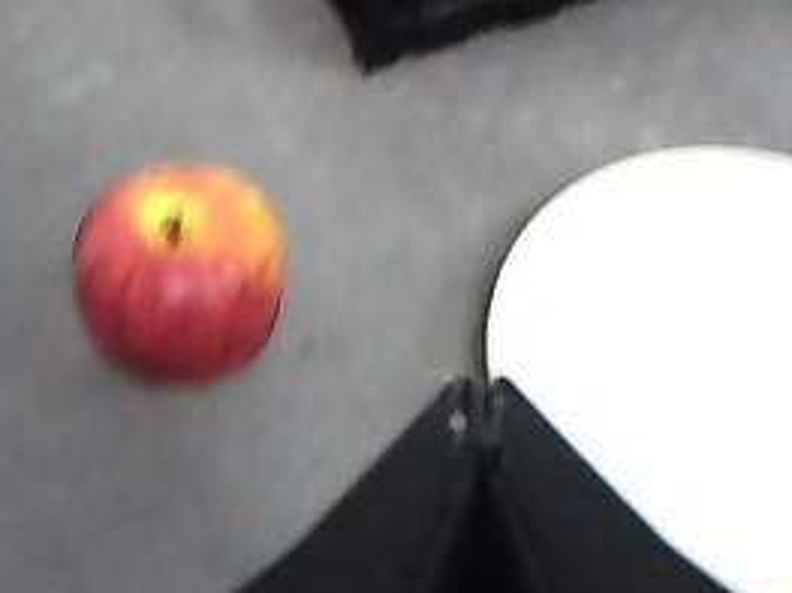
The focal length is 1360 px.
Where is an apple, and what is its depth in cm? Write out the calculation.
Position in the image: (179, 248)
Edges: (179, 164), (179, 380)
Apparent size = 380 - 164 = 216 px
Real size ≈ 7.5 cm
Depth = focal length · real size / apparent size = 1360 · 7.5 / 216 = 47.2 cm
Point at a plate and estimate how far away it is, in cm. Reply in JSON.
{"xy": [763, 347], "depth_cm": 51.8}
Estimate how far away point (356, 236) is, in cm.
54.7
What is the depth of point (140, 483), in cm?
46.8
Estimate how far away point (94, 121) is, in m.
0.573
